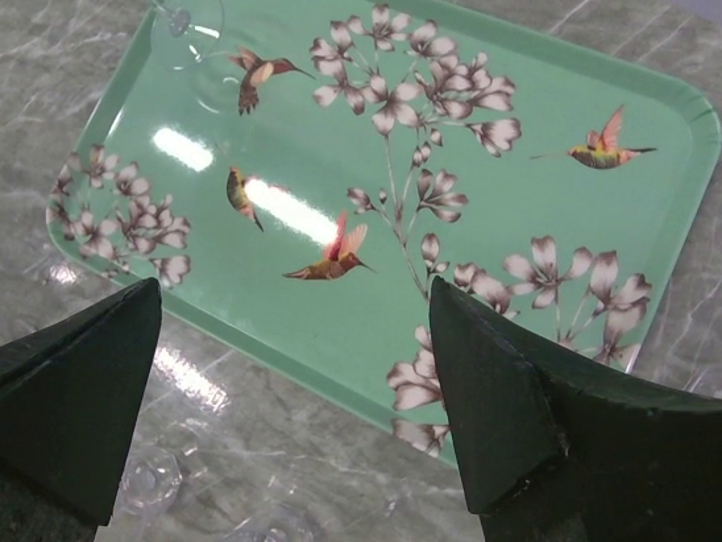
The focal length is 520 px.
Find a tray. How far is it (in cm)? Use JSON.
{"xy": [565, 238], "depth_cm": 36.6}
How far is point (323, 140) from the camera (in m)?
0.410
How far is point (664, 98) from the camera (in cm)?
36.8
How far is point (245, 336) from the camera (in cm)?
39.4
